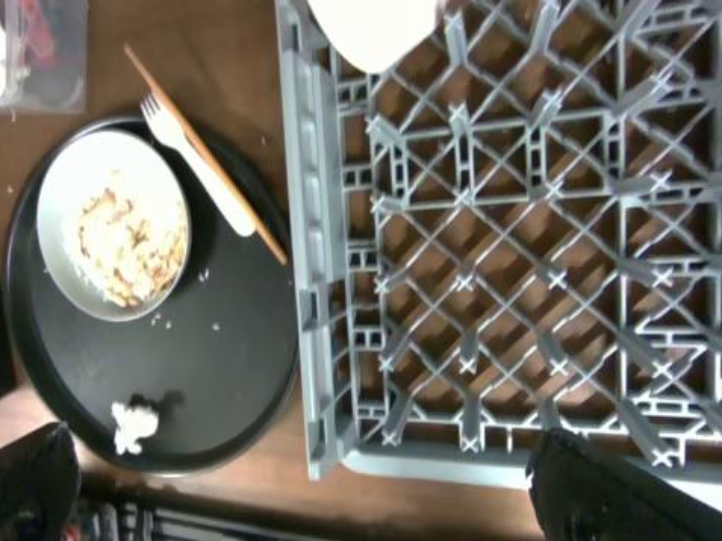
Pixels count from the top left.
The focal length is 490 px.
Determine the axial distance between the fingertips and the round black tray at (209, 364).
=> 33.1 centimeters
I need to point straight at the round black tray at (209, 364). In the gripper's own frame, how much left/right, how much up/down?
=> 9.6 centimeters to the left; 21.3 centimeters down
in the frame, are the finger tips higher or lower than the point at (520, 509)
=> higher
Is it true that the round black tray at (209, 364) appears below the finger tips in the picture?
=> no
